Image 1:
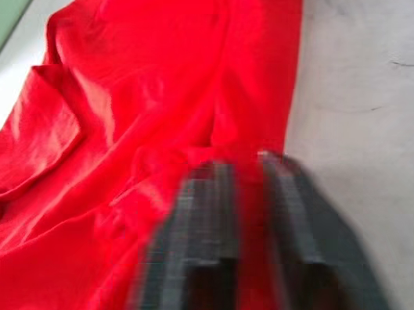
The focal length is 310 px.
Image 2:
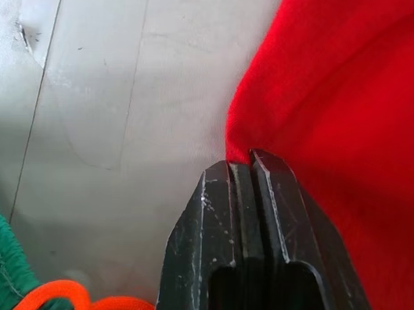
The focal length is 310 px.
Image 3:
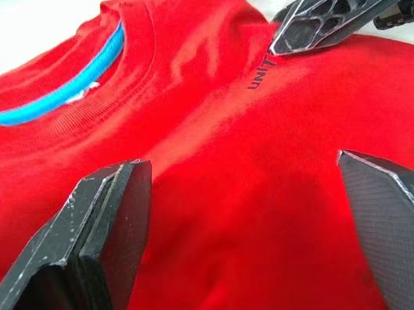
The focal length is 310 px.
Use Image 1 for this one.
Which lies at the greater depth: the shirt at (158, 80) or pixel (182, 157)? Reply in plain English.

Comparing the shirt at (158, 80) with pixel (182, 157), the object at greater depth is the shirt at (158, 80).

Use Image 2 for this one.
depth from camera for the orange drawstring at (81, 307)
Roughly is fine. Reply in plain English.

Relative to the camera, the orange drawstring at (81, 307) sits at a depth of 76 millimeters.

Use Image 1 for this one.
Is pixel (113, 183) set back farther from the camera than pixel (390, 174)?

Yes.

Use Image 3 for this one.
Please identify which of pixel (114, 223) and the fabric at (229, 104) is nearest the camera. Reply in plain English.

Of pixel (114, 223) and the fabric at (229, 104), nearest the camera position is pixel (114, 223).

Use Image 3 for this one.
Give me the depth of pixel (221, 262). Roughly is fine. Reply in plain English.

Pixel (221, 262) lies at roughly 95 millimeters from the camera.

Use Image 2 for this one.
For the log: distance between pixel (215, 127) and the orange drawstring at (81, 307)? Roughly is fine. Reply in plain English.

Between pixel (215, 127) and the orange drawstring at (81, 307), the distance is 64 millimeters.

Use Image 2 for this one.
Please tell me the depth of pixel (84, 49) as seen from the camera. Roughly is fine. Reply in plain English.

Pixel (84, 49) lies at roughly 112 millimeters from the camera.

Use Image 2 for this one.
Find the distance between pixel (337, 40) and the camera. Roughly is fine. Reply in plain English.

Pixel (337, 40) is at a depth of 95 millimeters.

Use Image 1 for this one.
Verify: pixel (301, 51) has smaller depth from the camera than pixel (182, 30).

Yes.

